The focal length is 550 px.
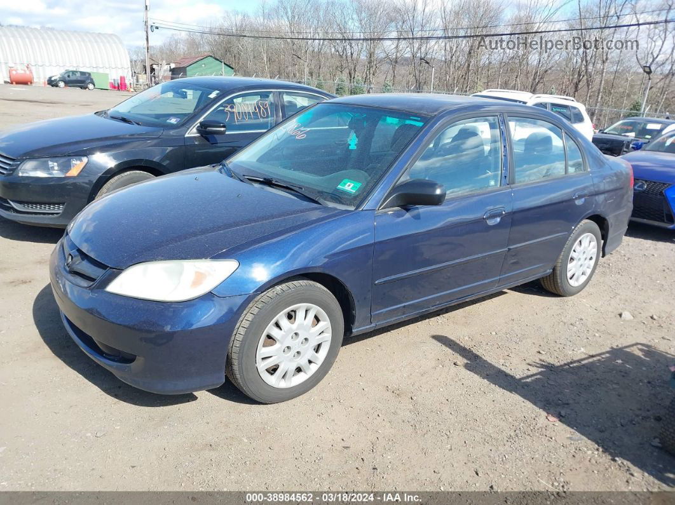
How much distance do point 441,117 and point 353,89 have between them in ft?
101

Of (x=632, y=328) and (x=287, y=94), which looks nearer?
(x=632, y=328)

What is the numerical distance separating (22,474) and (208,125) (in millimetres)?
3812

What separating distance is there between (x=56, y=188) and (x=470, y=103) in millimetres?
3708

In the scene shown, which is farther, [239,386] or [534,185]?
[534,185]

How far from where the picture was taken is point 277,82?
6.61 meters

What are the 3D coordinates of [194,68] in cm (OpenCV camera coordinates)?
(-1498, -1920, 5703)

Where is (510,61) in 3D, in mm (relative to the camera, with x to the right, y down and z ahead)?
(10832, -12009, 34250)

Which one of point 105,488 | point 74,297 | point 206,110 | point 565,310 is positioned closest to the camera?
point 105,488

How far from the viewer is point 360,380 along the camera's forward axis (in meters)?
3.50

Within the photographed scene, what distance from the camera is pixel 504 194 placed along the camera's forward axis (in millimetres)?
4055

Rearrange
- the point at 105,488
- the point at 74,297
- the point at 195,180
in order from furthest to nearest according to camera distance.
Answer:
the point at 195,180 > the point at 74,297 > the point at 105,488

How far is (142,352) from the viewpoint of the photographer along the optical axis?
2.76m

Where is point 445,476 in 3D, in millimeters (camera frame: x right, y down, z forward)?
(537, 1118, 2719)

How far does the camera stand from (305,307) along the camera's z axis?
309cm

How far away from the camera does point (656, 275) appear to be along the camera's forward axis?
19.4 ft

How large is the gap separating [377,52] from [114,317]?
140 ft

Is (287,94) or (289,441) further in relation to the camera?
(287,94)

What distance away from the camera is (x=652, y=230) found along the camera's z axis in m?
7.87

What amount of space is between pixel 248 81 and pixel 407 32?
35.2 metres

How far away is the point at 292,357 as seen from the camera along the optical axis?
3.12m

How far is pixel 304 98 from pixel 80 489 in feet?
17.1

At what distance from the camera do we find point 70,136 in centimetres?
536
